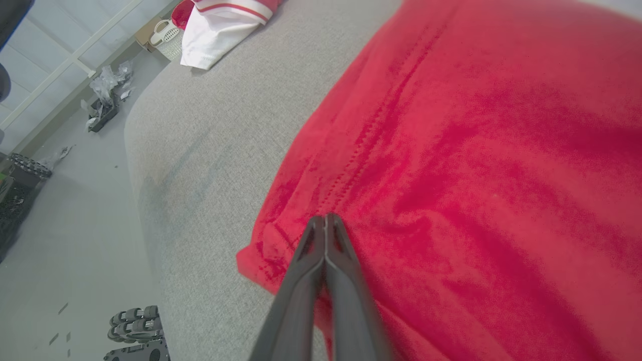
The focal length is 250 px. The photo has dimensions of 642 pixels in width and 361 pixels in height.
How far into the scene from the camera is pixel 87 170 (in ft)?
3.63

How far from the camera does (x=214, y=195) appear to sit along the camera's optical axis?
0.19 metres

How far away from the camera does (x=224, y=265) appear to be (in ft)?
0.51

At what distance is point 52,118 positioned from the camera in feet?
4.94

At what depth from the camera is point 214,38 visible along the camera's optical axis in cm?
28.0

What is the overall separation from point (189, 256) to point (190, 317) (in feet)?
0.14

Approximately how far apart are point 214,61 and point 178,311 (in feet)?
0.90

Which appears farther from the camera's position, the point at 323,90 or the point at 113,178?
the point at 113,178

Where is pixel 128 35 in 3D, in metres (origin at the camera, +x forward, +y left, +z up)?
(1.508, 1.221, 1.044)

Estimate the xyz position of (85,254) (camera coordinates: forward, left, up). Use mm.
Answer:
(816, 803, -184)

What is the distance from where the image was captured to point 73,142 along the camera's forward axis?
134.2cm

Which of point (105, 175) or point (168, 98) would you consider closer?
point (168, 98)

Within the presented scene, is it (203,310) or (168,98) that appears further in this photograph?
(168,98)

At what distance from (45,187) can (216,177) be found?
1755mm

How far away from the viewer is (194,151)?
9.06 inches

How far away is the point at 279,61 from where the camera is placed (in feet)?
0.76

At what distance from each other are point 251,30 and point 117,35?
187.7cm
